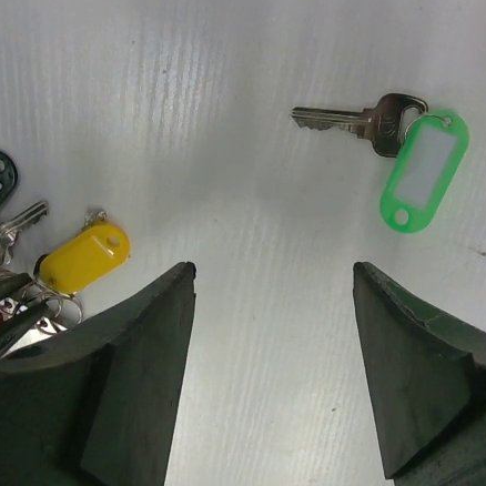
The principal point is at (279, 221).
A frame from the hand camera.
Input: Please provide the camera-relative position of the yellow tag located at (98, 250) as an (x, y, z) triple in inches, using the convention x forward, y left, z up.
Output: (7.8, 3.3, -0.5)
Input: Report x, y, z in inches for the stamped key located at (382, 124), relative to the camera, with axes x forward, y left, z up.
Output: (6.7, -1.6, 1.5)
